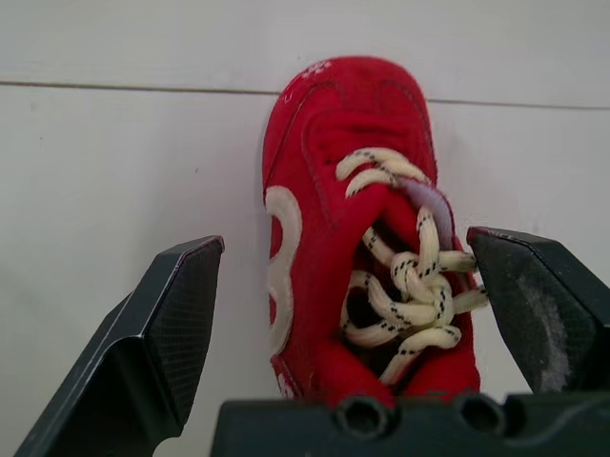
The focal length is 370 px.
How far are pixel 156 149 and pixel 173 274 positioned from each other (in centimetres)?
10.0

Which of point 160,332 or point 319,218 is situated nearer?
point 160,332

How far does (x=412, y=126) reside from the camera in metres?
0.136

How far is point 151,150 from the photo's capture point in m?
0.155

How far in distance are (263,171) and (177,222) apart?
39 mm

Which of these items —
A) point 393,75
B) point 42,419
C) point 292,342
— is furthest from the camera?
point 393,75

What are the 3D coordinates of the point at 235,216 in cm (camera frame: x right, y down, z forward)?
(-2.8, -0.5, 14.8)

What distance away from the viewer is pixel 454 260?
0.096m

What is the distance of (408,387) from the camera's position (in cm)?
8.8

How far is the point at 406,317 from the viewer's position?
0.091 metres

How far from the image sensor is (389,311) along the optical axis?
9.2cm

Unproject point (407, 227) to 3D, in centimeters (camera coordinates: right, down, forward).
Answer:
(2.7, 0.0, 9.9)

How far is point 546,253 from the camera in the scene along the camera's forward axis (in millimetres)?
74

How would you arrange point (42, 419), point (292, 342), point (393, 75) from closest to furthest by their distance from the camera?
point (42, 419)
point (292, 342)
point (393, 75)

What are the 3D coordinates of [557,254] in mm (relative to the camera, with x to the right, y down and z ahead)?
(50, 5, 74)

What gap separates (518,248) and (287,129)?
0.084m

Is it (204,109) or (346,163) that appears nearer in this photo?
(346,163)

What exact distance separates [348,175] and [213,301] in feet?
0.166

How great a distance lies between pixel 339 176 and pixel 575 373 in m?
0.070

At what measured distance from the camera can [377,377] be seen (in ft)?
0.303

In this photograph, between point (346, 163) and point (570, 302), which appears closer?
point (570, 302)

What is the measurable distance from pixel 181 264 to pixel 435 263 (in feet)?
0.201

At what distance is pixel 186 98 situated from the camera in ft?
0.543
